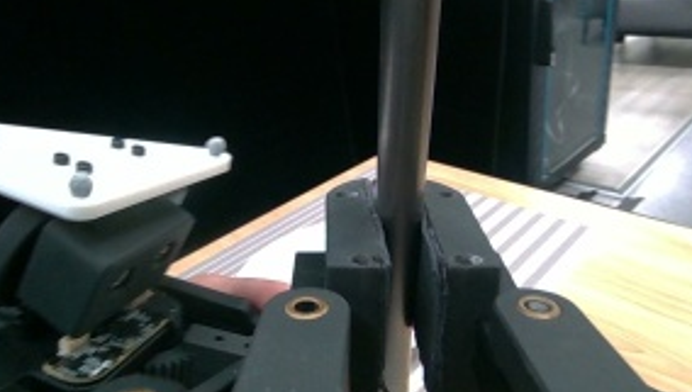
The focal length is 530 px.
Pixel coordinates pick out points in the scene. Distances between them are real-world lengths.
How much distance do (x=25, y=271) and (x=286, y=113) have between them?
1323mm

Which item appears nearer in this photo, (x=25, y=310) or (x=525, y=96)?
(x=25, y=310)

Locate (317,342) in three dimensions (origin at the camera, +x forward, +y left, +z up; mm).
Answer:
(63, 3, -17)

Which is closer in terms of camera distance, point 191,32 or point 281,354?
point 281,354

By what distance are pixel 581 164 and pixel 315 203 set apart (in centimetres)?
170.9

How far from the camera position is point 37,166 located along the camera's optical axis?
0.437ft

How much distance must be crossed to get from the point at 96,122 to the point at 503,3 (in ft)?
3.284

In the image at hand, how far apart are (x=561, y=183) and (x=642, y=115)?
0.807 metres

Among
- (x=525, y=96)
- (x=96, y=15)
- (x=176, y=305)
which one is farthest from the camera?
(x=525, y=96)

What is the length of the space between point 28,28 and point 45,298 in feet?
3.298

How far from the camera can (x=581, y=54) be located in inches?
67.96

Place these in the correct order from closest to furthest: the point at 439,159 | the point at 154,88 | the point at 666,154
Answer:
1. the point at 154,88
2. the point at 439,159
3. the point at 666,154

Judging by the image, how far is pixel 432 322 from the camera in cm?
8.2

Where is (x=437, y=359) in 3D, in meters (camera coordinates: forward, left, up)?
(0.081, -0.014, -0.025)

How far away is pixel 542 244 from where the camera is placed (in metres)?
0.500

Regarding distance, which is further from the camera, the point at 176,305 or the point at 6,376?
the point at 176,305

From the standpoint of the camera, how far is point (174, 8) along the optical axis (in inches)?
44.34

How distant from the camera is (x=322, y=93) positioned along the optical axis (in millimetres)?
1509

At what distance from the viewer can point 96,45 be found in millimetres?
1032

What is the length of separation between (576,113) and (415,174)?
1927 millimetres

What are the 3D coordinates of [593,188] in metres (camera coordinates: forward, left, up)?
(1.877, -0.879, 0.026)

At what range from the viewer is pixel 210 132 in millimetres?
1266

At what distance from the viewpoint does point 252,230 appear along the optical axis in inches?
23.29
